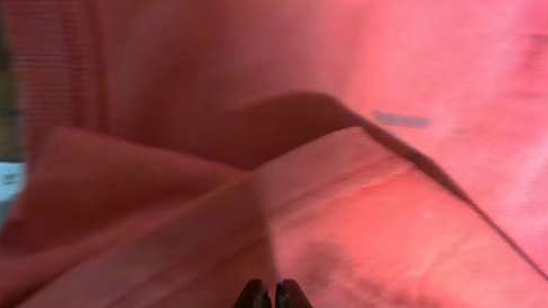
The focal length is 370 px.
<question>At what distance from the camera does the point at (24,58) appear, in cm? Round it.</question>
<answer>10 centimeters.</answer>
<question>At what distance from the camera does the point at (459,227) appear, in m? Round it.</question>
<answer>0.13 meters.</answer>
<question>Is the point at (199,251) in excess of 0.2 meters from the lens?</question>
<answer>No.</answer>
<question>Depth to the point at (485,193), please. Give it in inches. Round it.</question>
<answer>5 inches.</answer>
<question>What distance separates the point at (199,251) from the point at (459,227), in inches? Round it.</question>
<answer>4 inches.</answer>
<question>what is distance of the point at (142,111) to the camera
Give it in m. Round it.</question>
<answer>0.11 meters.</answer>
